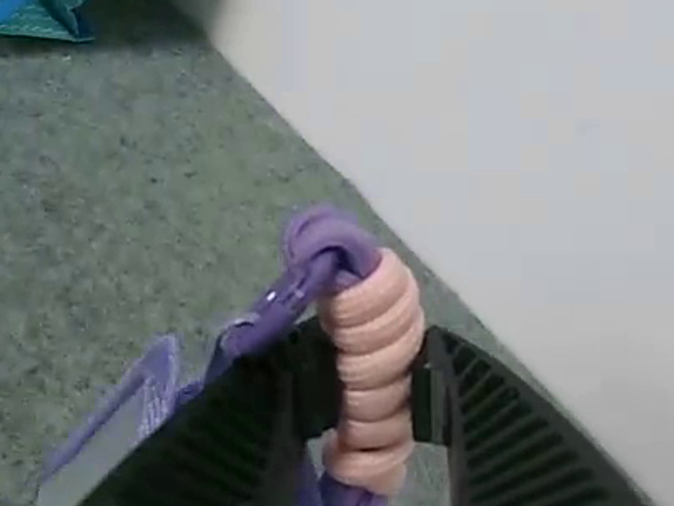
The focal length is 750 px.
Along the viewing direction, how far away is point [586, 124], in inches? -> I'd say 15.3 inches.
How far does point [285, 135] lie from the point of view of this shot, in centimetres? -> Roughly 52.5 centimetres.
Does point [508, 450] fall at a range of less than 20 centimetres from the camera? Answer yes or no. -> Yes
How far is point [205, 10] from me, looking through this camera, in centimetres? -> 53.5 centimetres or so.
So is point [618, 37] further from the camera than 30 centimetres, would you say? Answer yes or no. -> Yes
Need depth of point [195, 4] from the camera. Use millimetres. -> 539 millimetres or so.
